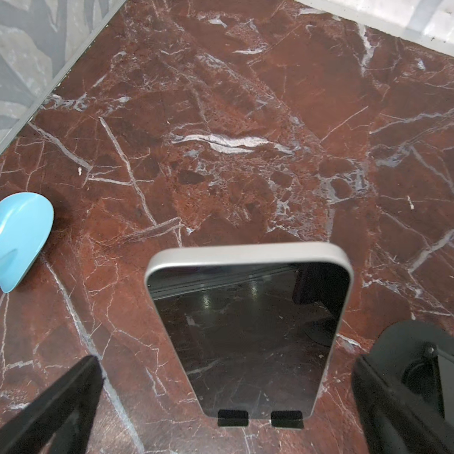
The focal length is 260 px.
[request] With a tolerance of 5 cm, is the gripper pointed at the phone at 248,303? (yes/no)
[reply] yes
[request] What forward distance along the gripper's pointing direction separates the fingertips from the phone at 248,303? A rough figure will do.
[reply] 1 cm
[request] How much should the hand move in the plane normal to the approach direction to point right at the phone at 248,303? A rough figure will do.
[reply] 1 cm to the right / 2 cm up
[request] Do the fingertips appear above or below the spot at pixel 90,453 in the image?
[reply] above
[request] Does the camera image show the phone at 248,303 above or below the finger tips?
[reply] above
